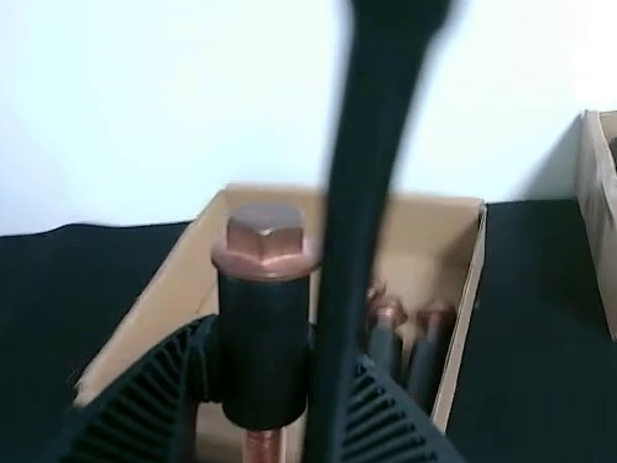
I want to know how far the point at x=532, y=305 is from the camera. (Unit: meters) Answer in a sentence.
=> The depth of the point at x=532, y=305 is 0.287 m.
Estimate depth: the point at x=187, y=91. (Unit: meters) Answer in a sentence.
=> Relative to the camera, the point at x=187, y=91 sits at a depth of 0.337 m.
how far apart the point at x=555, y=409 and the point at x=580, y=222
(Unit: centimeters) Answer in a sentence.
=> Measured in 3D, the distance from the point at x=555, y=409 to the point at x=580, y=222 is 12.8 cm.
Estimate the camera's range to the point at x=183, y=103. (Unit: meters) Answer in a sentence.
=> Along the camera's viewing axis, the point at x=183, y=103 is 0.343 m out.
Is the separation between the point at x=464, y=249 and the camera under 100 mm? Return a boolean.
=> False
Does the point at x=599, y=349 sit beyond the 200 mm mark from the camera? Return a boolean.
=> True
